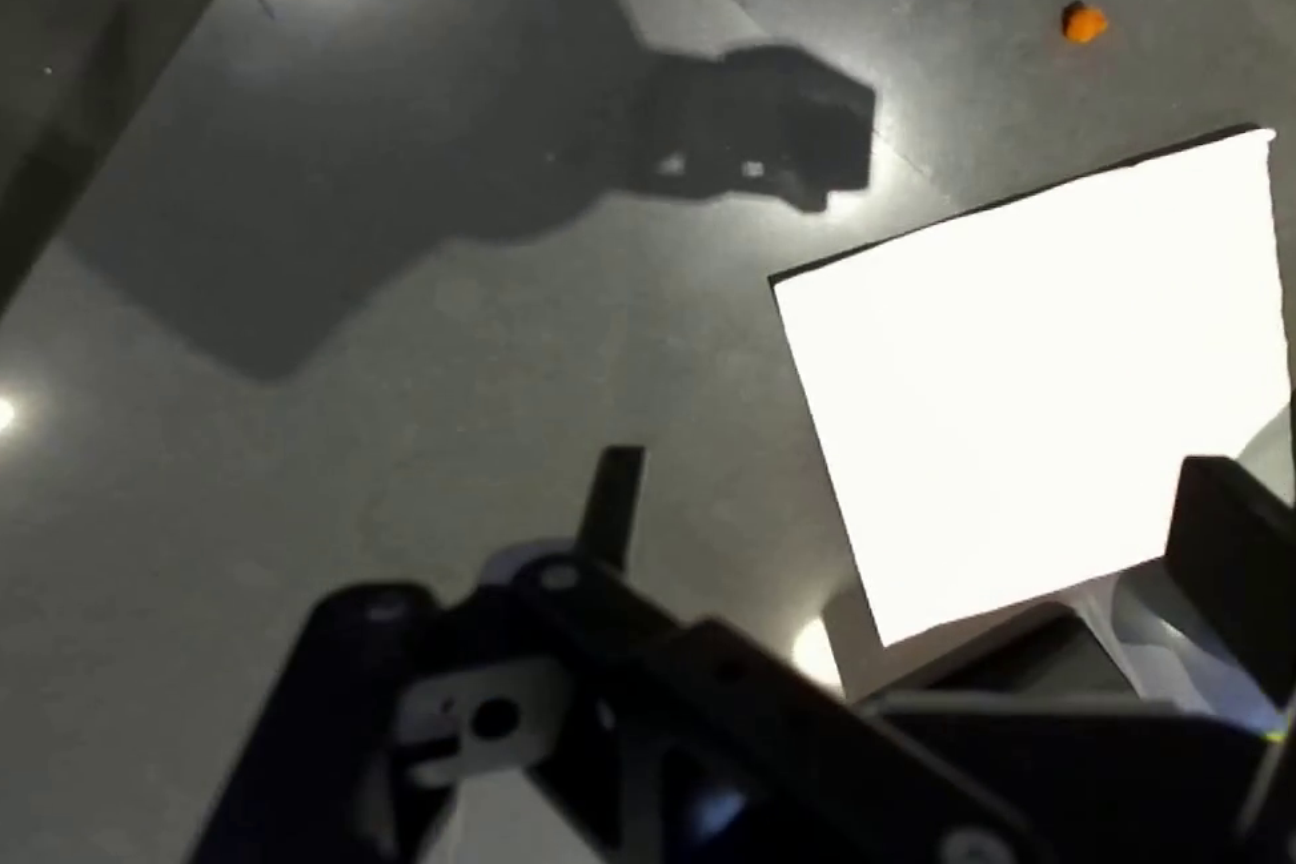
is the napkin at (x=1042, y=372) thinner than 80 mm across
no

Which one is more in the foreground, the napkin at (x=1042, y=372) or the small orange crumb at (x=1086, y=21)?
the small orange crumb

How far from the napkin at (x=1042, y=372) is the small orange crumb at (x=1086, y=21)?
111 mm

